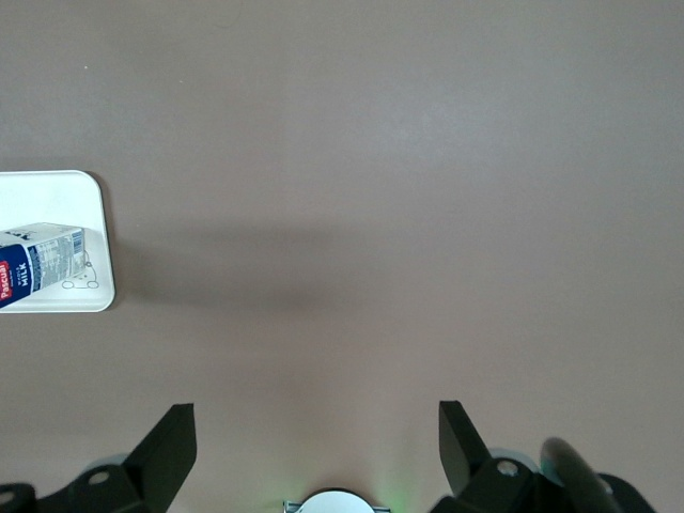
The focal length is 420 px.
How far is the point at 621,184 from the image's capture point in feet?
1.925

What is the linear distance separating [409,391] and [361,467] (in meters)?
0.166

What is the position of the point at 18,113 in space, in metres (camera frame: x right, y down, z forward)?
(-0.480, -0.213, 0.603)

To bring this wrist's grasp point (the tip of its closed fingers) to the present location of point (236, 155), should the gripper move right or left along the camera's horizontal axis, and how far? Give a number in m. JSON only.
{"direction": "left", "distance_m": 0.147}

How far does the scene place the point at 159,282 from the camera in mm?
650

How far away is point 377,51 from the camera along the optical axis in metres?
0.564

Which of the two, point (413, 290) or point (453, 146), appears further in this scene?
point (413, 290)

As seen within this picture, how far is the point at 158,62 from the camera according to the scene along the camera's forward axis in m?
0.579

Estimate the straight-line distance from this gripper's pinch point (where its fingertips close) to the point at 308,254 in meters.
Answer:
0.473

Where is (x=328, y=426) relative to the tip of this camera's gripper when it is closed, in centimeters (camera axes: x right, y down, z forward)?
(-1.6, 22.4, 52.9)

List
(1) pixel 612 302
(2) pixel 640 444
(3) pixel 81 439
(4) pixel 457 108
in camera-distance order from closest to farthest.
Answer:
1. (4) pixel 457 108
2. (1) pixel 612 302
3. (2) pixel 640 444
4. (3) pixel 81 439

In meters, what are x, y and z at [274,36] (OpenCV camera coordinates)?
(-0.097, -0.305, 0.565)

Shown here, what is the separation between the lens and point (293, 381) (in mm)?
677

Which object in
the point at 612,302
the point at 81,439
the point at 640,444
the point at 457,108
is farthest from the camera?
the point at 81,439

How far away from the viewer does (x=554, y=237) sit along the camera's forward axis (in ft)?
1.993

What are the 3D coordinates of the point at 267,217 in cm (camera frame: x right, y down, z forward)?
(-11.5, -6.1, 62.0)

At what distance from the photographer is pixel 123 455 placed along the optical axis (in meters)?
0.712

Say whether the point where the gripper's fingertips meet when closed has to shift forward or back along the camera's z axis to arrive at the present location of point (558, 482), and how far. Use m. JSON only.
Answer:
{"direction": "back", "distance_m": 0.041}

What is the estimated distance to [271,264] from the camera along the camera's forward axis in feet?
2.086

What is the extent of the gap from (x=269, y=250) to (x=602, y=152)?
500mm

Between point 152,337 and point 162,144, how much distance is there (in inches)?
12.06

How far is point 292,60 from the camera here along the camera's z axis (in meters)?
0.571

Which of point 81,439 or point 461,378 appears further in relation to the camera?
point 81,439

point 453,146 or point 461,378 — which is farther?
point 461,378

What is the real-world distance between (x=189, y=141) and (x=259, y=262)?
8.01 inches

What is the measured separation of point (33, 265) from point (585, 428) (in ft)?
2.805

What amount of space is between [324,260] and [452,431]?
509 millimetres
